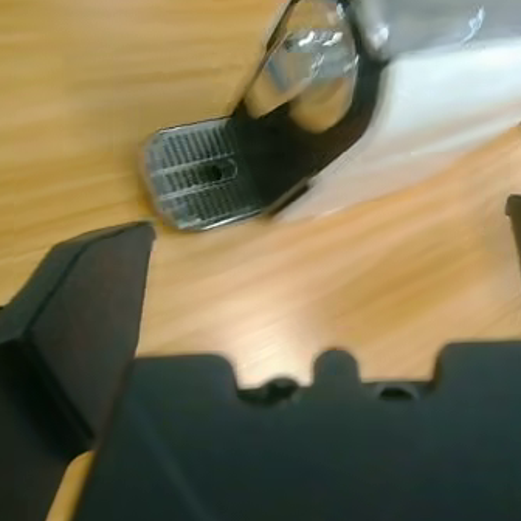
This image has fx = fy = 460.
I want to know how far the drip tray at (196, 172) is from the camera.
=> 35.6 cm.
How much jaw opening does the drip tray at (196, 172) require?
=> Something like 7.8 cm.
